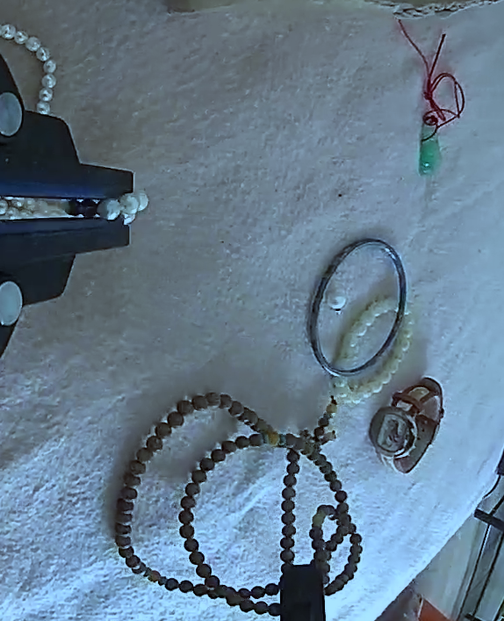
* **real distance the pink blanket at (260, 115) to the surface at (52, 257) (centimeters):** 12.6
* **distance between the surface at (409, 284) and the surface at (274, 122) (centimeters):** 14.5
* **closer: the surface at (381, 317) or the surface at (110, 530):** surface at (110, 530)
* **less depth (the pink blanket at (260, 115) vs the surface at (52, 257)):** surface at (52, 257)
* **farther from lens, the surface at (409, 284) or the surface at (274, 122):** surface at (409, 284)
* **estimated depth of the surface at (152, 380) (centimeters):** 20.3
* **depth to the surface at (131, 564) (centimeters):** 22.4
